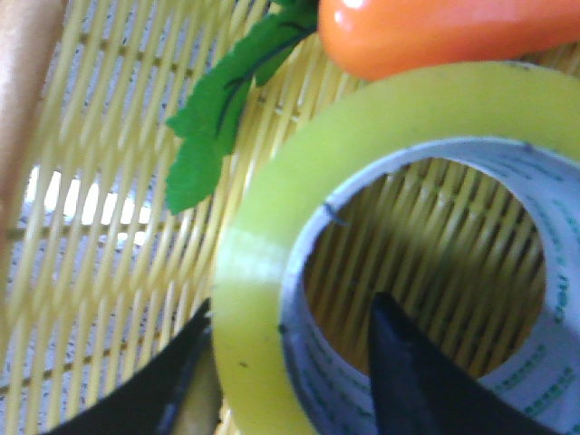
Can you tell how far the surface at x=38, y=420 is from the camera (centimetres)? 12.4 centimetres.
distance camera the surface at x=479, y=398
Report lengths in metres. 0.070 metres.
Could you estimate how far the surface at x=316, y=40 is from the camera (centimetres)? 14.3 centimetres.
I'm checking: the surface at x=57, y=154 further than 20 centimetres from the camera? Nope.
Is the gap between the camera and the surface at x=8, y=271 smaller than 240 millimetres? Yep.
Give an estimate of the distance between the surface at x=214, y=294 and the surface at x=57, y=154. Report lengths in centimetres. 5.2 centimetres.
